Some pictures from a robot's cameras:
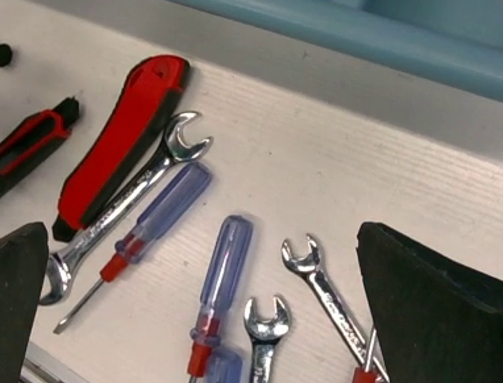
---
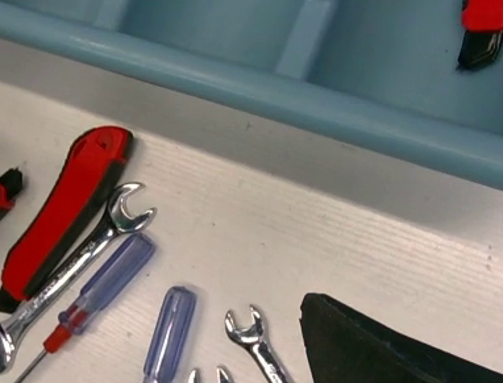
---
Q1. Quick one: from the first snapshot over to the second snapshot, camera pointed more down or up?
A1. Up

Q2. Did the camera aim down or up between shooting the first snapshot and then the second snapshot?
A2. Up

